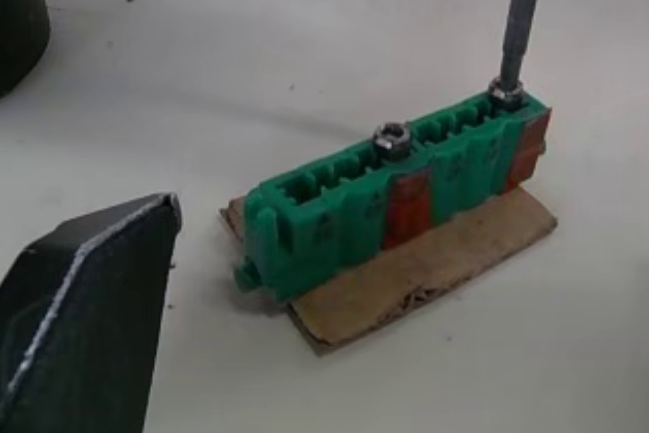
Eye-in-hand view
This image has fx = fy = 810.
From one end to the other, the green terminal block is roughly 4.8 cm.
